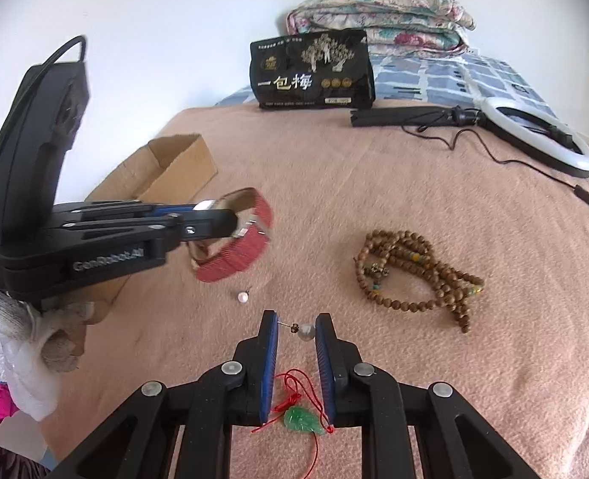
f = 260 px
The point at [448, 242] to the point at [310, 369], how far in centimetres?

15.5

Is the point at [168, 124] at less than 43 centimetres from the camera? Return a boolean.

False

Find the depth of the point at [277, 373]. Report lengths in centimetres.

16.4

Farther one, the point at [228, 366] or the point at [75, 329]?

point at [75, 329]

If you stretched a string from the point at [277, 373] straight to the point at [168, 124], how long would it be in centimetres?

68.0

